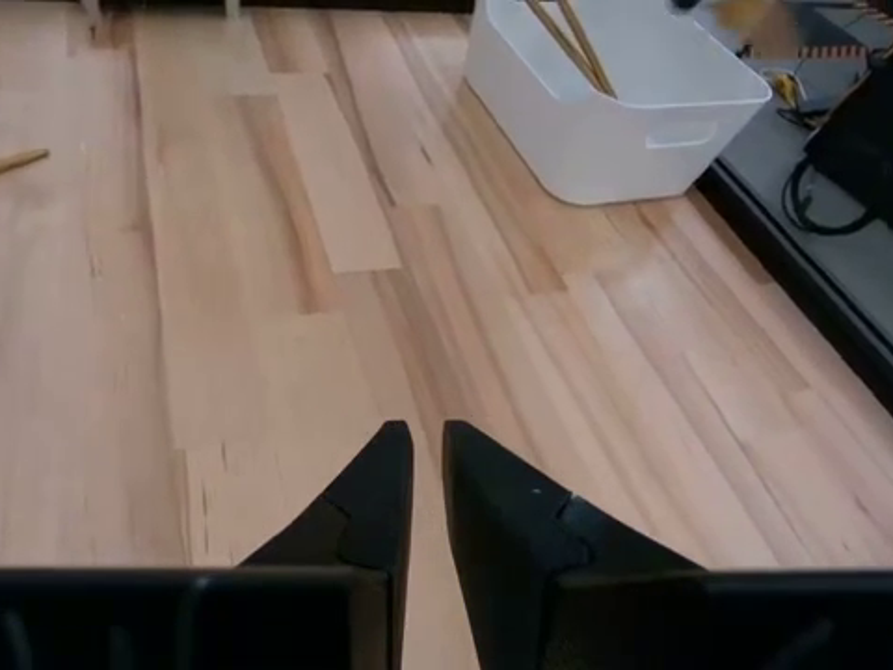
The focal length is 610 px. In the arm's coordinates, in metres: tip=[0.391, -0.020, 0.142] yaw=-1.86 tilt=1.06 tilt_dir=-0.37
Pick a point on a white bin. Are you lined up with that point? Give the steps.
White bin: at (611, 149)
Going straight down, the gripper lands at: (344, 645)
Error right in the picture ≈ 0.146 m
Error up in the picture ≈ 0.270 m
Picture right, in the arm's axes = (cos(yaw), sin(yaw)) = (cos(-1.86), sin(-1.86)) = (-0.285, -0.958)
Picture up, in the arm's axes = (-sin(yaw), cos(yaw)) = (0.958, -0.285)
Move = error right × picture right + error up × picture up = 0.146 × (-0.285, -0.958) + 0.270 × (0.958, -0.285) = (0.217, -0.217) m
Goal = tip + move = (0.391, -0.020) + (0.217, -0.217) = (0.608, -0.237) m
Length of the move = √(0.217² + (-0.217)²) = 0.307 m
Lined up (within 0.02 m)? 0.307 ≥ 0.02, so no
